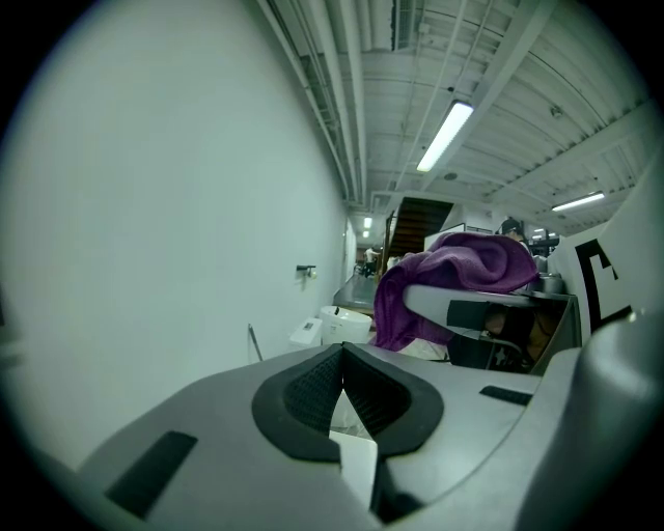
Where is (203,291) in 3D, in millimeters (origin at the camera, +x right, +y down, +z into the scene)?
(-538, 108, 509)

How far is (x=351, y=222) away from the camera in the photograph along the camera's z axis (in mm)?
4606

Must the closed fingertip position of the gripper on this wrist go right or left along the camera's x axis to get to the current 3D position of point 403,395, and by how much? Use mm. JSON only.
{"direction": "right", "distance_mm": 19}

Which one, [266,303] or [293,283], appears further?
[293,283]

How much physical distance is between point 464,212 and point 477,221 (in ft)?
1.30

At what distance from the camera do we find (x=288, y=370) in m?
0.07

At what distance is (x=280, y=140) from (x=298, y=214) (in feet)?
2.01

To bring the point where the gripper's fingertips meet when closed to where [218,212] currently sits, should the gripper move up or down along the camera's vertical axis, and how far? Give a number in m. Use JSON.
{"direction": "up", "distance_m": 0.274}

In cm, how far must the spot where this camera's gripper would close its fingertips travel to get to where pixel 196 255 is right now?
65.0

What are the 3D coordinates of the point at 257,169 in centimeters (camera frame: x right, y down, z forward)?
(-44.0, -52.4, 72.4)

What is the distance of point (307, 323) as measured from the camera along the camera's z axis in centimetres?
100.7

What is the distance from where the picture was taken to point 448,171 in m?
2.17

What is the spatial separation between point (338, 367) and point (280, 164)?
1.19 m

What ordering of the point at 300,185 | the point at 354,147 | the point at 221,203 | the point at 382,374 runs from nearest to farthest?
1. the point at 382,374
2. the point at 221,203
3. the point at 300,185
4. the point at 354,147

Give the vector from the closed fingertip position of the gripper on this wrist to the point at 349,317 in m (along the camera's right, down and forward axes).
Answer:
(0.126, 0.599, 1.757)

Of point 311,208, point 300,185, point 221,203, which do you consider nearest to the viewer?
point 221,203

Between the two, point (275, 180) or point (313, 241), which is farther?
point (313, 241)

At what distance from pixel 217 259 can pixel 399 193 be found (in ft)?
11.24

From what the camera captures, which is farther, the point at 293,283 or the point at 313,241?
the point at 313,241

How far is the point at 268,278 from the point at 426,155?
7.290 ft

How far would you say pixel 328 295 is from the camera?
2.80 metres

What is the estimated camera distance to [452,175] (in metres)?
2.21

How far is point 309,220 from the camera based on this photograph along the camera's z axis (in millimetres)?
1612

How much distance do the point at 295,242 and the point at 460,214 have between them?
143.96 inches

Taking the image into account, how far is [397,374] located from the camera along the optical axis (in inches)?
2.48

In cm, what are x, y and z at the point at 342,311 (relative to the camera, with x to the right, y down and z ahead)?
(6.2, 62.1, 202.8)

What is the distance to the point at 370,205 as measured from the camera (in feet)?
12.94
